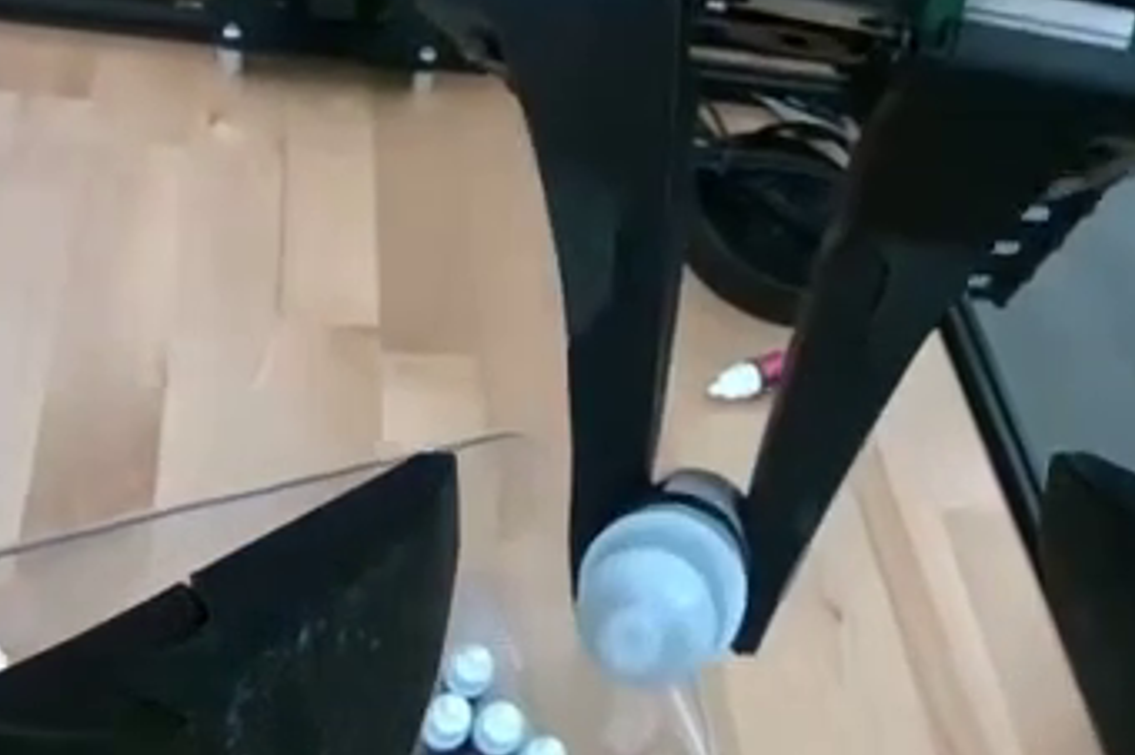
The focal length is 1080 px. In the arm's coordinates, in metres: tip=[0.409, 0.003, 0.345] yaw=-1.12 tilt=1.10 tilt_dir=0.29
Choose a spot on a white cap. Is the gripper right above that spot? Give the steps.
White cap: at (659, 606)
Going straight down, the gripper lands at: (698, 577)
Gap right in the image ≈ -0.004 m
Gap up in the image ≈ -0.004 m
Image right, in the arm's axes = (cos(yaw), sin(yaw)) = (cos(-1.12), sin(-1.12)) = (0.436, -0.900)
Image up, in the arm's axes = (-sin(yaw), cos(yaw)) = (0.900, 0.436)
Move = gap right × image right + gap up × image up = -0.004 × (0.436, -0.900) + (-0.004) × (0.900, 0.436) = (-0.005, 0.002) m
Goal = tip + move = (0.409, 0.003) + (-0.005, 0.002) = (0.404, 0.005) m
Length of the move = √((-0.005)² + 0.002²) = 0.005 m
Lined up (within 0.02 m)? 0.005 < 0.02, so yes
